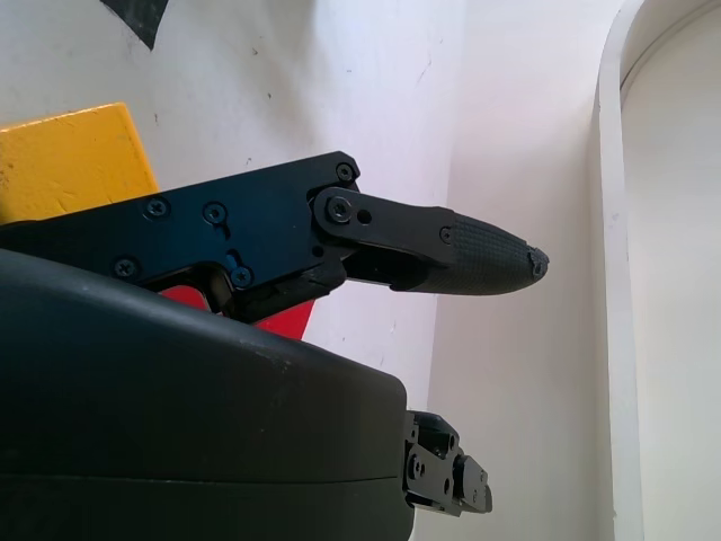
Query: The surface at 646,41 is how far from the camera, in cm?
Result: 92.9 cm or so.
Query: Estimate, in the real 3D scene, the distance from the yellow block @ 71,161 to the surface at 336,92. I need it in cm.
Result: Roughly 26.9 cm.
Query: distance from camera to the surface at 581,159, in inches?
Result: The depth is 33.2 in.
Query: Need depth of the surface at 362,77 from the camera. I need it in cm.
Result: The depth is 39.9 cm.
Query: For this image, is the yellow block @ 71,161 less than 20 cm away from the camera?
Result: Yes
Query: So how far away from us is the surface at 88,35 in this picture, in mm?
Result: Somewhere near 163 mm.
